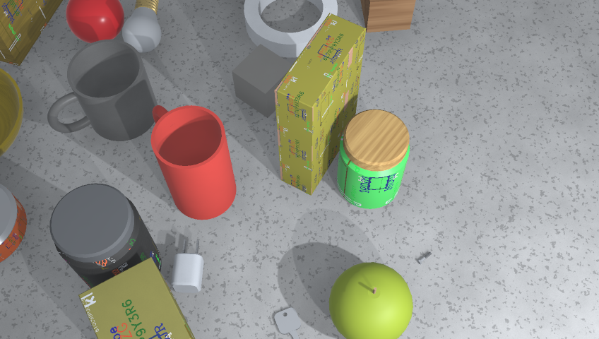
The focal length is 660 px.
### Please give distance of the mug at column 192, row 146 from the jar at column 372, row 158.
About 7 in.

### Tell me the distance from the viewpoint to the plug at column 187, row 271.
24 in or so.

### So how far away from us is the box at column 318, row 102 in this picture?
Estimated at 22 in.

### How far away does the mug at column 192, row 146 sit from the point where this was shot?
I'd say 26 in.

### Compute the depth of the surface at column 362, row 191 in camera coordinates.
Maybe 25 in.

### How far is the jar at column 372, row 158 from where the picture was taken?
23 in.

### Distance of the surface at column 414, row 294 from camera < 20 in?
no

